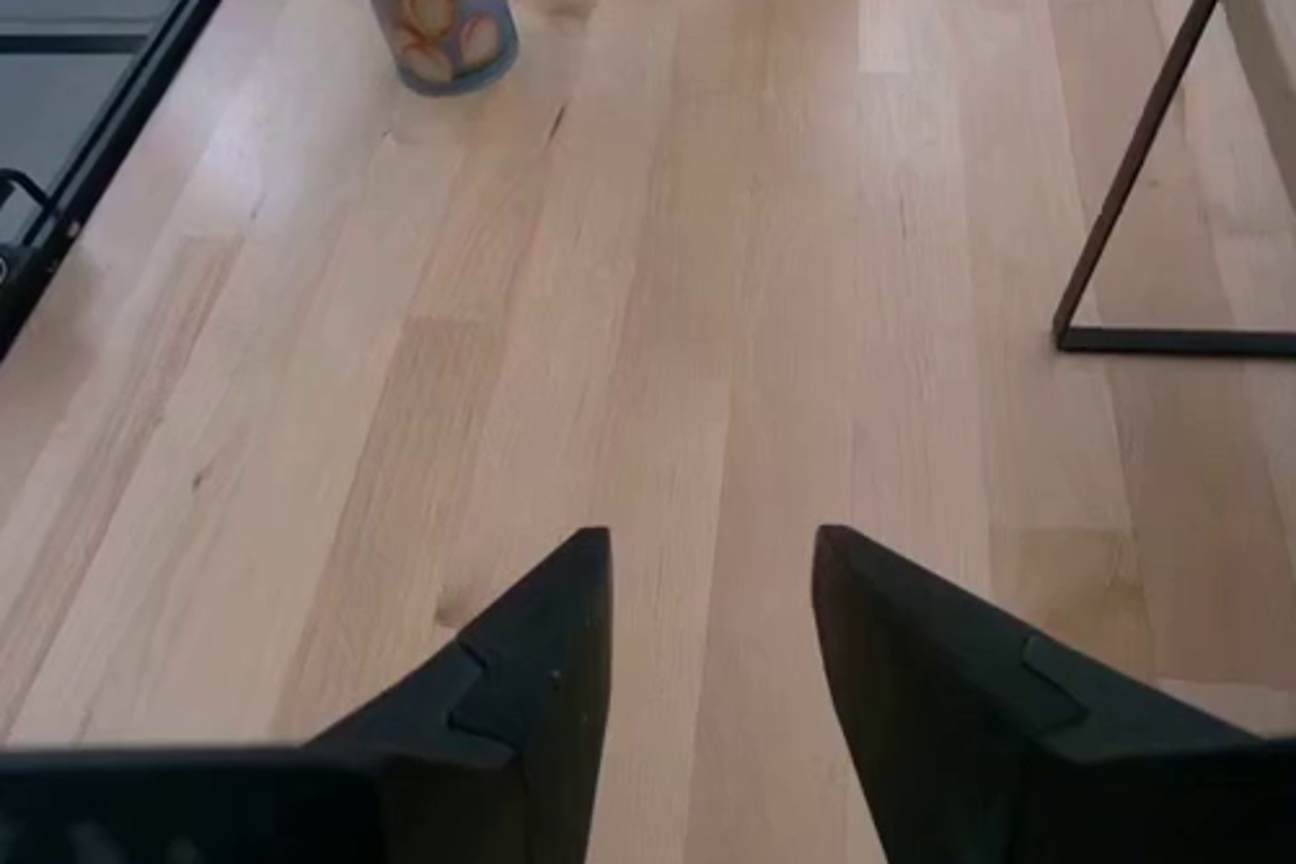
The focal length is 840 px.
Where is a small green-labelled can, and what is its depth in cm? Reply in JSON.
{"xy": [466, 58], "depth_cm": 41.8}
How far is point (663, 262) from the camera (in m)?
0.366
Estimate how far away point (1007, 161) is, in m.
0.373
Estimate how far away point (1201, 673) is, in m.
0.261
